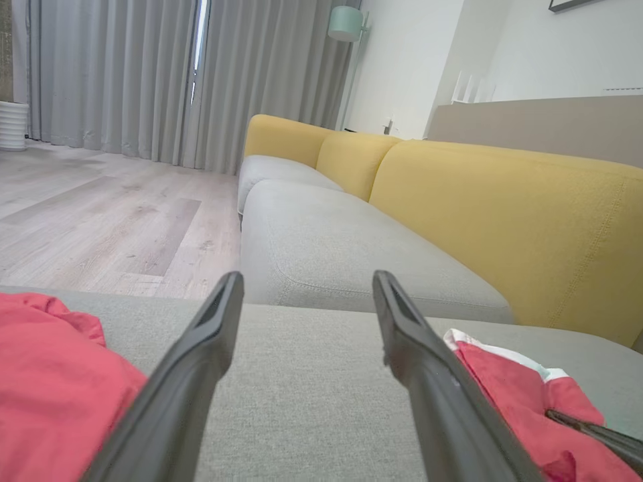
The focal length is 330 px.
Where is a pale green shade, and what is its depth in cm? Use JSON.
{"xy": [344, 23], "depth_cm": 273.6}
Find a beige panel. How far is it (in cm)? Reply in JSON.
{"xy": [613, 127], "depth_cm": 89.6}
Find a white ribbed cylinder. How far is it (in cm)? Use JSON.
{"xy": [11, 125], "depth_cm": 234.3}
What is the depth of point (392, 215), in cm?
142.3
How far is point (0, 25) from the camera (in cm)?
216.3
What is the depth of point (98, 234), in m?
1.38
